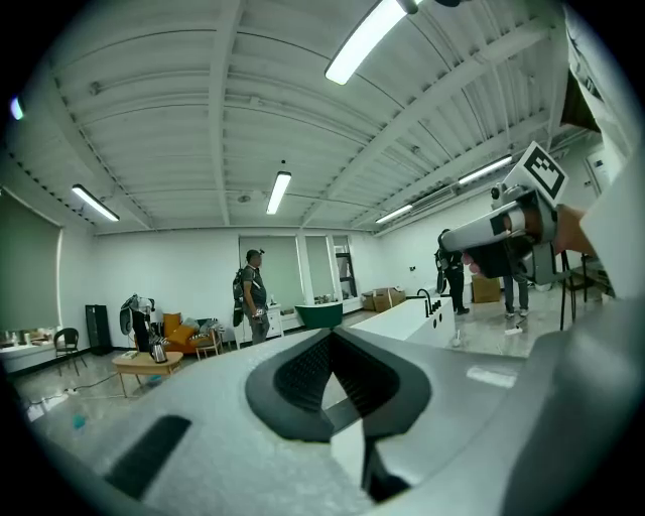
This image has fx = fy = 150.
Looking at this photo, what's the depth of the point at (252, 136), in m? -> 1.45
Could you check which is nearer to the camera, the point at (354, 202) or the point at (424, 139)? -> point at (424, 139)
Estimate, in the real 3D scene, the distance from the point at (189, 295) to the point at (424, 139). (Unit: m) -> 5.40
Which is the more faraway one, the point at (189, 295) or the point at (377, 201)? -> point at (377, 201)
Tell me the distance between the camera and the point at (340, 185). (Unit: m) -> 2.59
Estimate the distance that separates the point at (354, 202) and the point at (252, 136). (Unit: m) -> 2.73
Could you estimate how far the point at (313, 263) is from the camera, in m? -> 4.48
